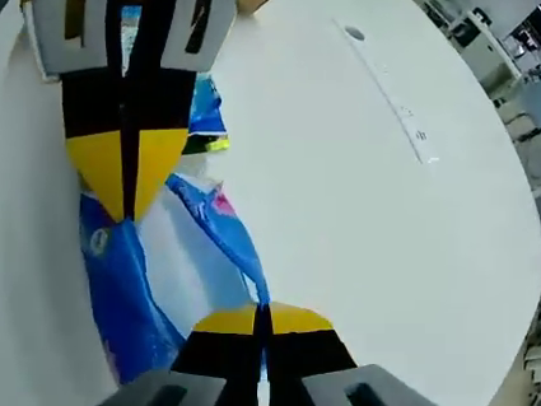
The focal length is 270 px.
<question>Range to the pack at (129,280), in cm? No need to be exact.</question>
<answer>Roughly 10 cm.</answer>
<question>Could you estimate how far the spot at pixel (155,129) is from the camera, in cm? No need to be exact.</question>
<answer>Roughly 9 cm.</answer>
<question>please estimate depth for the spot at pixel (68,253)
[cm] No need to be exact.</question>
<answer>Roughly 15 cm.</answer>
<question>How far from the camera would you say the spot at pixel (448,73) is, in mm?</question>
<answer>Roughly 491 mm.</answer>
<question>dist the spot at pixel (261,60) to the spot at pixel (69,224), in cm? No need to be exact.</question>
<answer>Roughly 26 cm.</answer>
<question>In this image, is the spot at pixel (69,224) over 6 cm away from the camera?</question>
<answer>Yes.</answer>
